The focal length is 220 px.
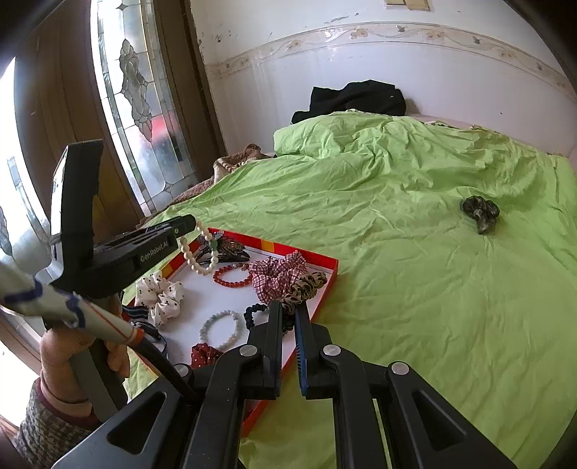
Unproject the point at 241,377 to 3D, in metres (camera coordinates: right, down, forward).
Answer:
(-0.015, 0.045, 0.066)

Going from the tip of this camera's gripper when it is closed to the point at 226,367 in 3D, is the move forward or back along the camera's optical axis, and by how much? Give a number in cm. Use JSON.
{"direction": "back", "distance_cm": 6.2}

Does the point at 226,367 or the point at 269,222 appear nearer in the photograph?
the point at 226,367

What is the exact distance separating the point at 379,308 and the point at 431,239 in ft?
0.634

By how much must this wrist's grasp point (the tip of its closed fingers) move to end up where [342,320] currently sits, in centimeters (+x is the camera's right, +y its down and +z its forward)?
(7.2, 5.5, 13.7)

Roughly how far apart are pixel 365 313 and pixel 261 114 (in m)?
1.099

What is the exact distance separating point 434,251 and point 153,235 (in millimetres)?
402

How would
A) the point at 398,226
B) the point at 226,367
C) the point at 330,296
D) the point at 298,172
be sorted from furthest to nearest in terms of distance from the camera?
the point at 298,172, the point at 398,226, the point at 330,296, the point at 226,367

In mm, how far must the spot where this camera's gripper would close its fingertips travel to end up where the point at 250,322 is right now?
156

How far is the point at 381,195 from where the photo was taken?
1.637 feet

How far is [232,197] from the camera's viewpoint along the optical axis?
59.4cm

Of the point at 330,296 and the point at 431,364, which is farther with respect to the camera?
the point at 330,296

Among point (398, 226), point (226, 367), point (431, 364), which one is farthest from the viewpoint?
point (398, 226)

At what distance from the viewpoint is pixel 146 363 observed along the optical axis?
0.711 feet

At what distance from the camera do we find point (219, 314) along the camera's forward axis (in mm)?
289

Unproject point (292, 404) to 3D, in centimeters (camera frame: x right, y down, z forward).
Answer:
(0.8, 16.3, 19.1)

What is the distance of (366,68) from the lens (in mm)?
596

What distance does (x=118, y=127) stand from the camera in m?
0.656

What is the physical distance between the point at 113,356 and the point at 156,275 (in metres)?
0.200

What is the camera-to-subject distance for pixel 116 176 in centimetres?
72.5

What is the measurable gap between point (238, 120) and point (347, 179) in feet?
2.930

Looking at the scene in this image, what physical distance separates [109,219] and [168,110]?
59.3 centimetres

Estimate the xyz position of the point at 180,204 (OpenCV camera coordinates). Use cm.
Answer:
(-31.1, -13.2, 59.9)

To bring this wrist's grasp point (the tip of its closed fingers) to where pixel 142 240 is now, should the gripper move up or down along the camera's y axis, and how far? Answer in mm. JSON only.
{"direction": "up", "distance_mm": 42}

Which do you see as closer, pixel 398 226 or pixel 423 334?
pixel 423 334

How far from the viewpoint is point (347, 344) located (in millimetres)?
239

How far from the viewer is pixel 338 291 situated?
0.302m
